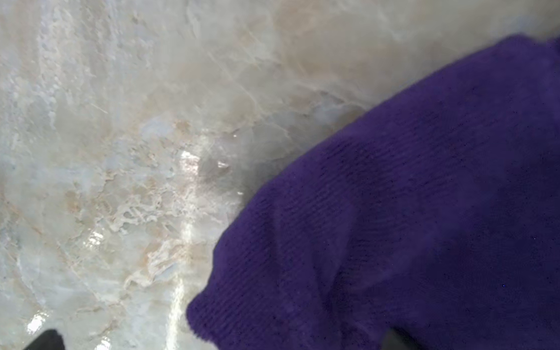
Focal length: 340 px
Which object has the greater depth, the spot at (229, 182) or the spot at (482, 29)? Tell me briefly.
The spot at (229, 182).

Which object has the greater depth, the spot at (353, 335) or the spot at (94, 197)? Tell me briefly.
The spot at (94, 197).

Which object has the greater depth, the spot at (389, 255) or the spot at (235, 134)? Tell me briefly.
The spot at (235, 134).

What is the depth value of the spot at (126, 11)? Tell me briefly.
Estimated at 0.106 meters.

